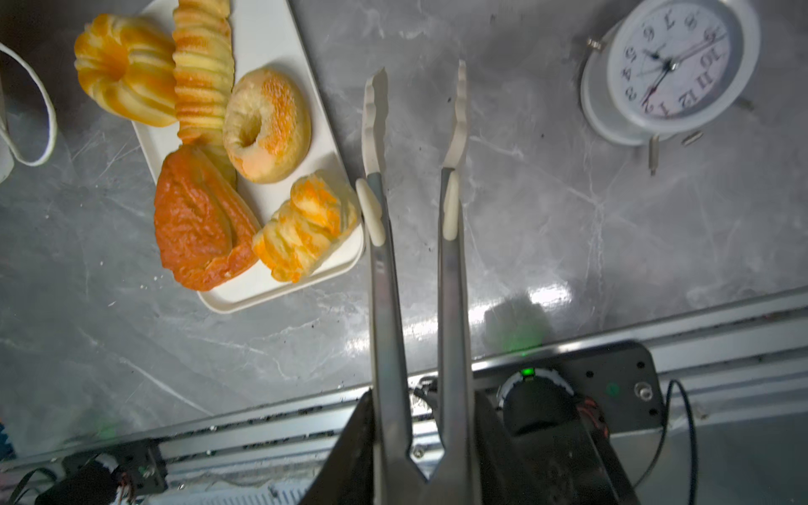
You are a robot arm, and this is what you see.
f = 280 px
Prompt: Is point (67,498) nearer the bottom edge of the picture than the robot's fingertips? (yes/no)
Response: Yes.

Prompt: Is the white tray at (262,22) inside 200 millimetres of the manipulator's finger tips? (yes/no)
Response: No.

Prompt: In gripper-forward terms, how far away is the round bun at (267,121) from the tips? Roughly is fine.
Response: 21 centimetres.

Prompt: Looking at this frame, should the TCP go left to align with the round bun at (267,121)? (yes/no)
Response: Yes.

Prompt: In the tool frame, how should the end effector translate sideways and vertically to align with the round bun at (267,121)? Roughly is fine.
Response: Left 13 centimetres and up 7 centimetres.

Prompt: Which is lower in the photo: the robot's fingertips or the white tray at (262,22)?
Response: The robot's fingertips.

